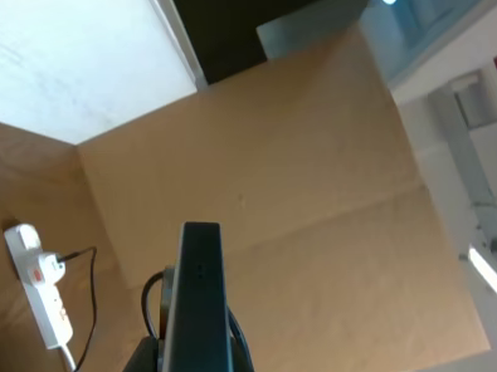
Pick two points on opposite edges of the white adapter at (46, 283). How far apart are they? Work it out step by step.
True span ≈ 20.6 cm
Opposite edges: (23, 224), (68, 340)
Apparent span = √((68 − 23)² + (340 − 224)²) = 124 px
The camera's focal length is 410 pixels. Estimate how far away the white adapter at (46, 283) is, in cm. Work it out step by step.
Distance = focal length × true span / apparent span = 410 × 20.6 / 124 = 68.1 cm
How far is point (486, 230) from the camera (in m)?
2.936
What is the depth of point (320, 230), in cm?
97.3
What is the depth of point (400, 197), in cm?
93.3
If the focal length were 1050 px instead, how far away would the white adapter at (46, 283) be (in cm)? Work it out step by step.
Distance = focal length × true span / apparent span = 1050 × 20.6 / 124 = 174.4 cm
